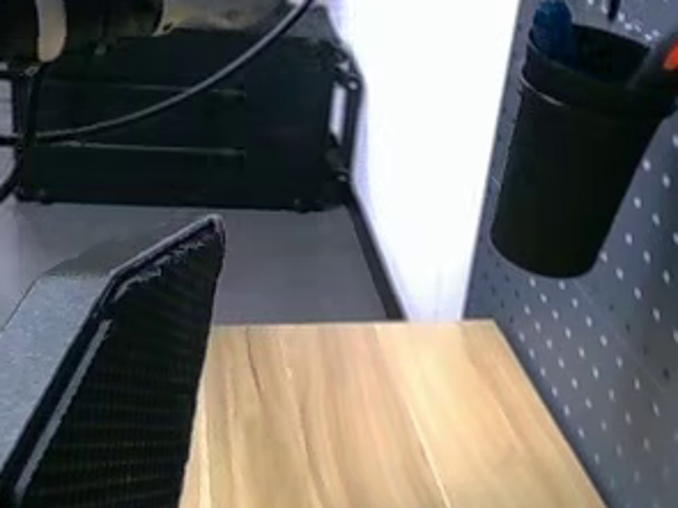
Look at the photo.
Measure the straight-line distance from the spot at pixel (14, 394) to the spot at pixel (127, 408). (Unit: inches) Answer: 0.4 inches
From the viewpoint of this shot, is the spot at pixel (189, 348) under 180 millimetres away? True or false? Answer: true
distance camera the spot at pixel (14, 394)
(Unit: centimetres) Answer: 6.9 centimetres
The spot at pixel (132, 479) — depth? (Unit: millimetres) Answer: 80 millimetres
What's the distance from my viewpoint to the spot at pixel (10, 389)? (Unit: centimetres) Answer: 7.0 centimetres
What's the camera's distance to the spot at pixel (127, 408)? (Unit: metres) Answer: 0.078 metres
